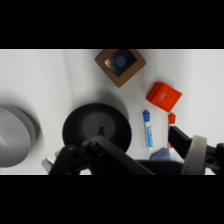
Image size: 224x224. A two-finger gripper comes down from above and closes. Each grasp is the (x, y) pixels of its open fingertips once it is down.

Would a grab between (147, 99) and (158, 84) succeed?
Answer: No

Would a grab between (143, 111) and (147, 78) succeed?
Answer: No

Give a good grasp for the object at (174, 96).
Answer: [[154, 108], [168, 84]]

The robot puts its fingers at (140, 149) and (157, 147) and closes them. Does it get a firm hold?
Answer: No

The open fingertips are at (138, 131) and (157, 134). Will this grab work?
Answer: Yes

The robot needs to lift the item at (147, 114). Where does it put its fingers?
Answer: [[138, 130], [156, 127]]

